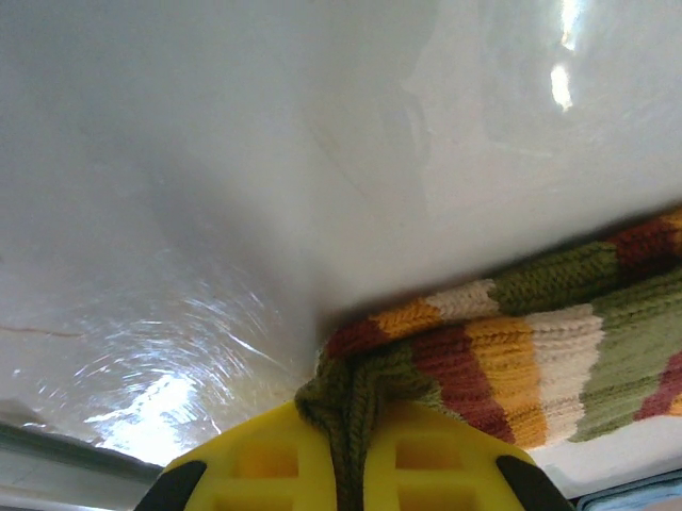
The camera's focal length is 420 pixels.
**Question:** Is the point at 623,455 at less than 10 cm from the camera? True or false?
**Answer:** false

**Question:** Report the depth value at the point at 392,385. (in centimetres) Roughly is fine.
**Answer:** 8 cm

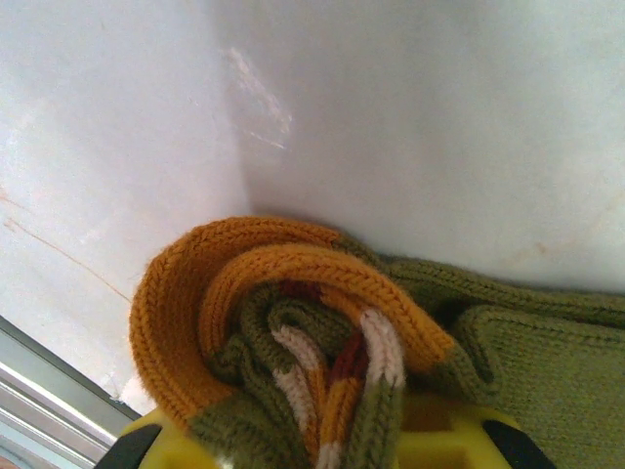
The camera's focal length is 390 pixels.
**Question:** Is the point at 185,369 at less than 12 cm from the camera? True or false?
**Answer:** true

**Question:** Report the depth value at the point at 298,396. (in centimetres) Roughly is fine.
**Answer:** 7 cm

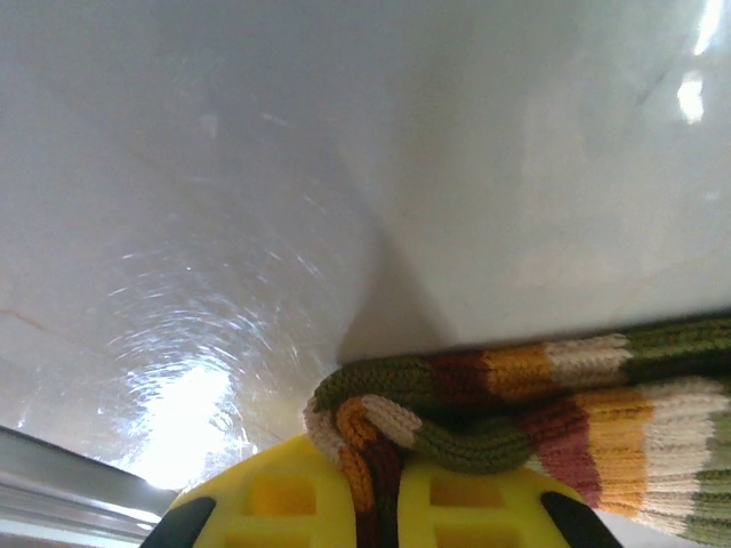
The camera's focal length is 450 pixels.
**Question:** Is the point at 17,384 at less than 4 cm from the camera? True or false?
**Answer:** false

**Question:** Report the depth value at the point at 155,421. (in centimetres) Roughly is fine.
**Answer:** 9 cm

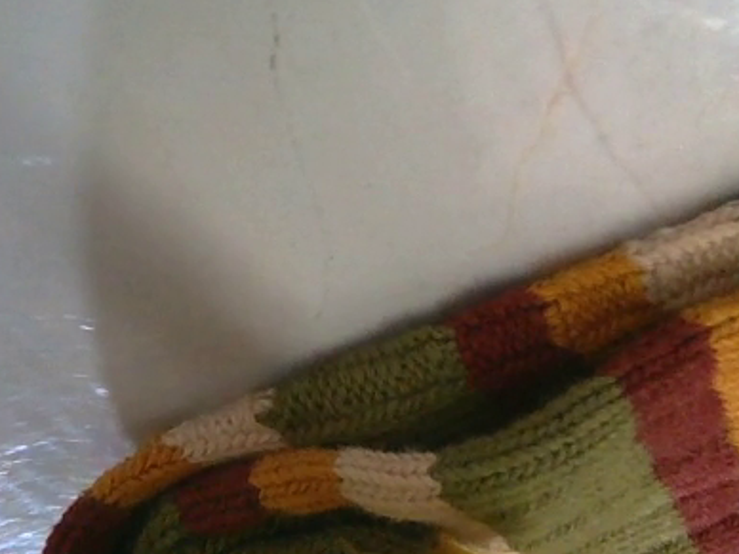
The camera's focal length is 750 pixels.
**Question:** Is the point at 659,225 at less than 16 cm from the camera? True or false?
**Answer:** true

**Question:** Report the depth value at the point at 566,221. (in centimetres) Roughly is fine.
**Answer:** 6 cm

